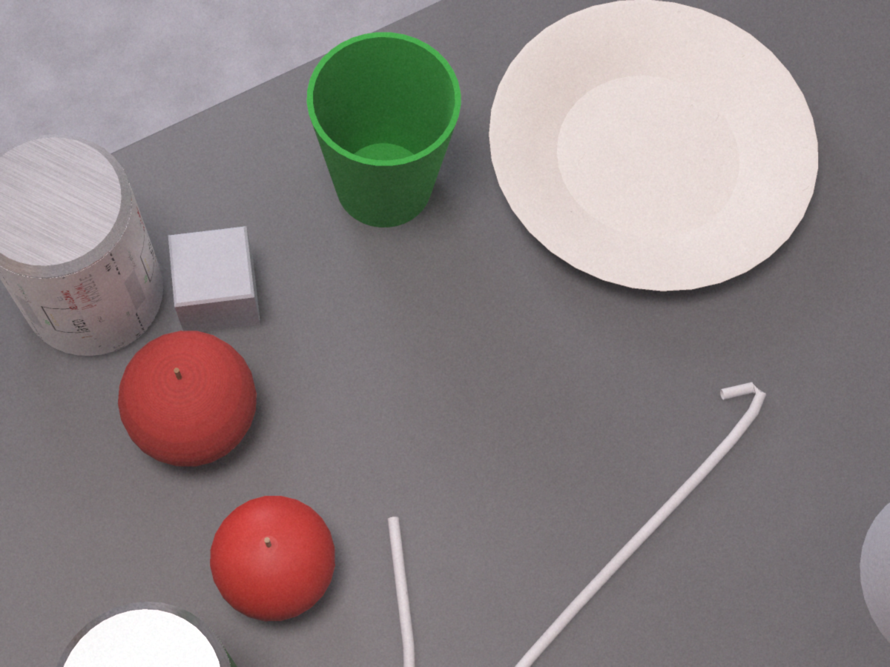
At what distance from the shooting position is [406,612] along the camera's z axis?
685 millimetres

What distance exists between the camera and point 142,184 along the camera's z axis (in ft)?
2.529

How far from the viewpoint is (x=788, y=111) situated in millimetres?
784

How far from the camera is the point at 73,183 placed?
64.7 centimetres

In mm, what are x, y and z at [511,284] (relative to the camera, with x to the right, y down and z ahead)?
(36, -26, 758)

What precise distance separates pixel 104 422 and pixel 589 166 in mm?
298

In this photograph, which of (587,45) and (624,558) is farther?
(587,45)

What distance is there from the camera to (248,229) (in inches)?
30.06

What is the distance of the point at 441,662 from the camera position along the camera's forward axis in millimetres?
683

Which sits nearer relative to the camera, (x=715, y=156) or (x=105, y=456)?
(x=105, y=456)

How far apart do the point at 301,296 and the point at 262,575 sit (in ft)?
0.558

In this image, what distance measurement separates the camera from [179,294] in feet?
2.311

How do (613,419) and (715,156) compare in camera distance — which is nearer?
(613,419)

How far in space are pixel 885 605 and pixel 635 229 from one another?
236 millimetres

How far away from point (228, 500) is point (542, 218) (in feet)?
0.733

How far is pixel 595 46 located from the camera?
0.801 m

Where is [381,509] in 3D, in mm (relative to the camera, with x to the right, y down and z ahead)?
(-32, 89, 709)
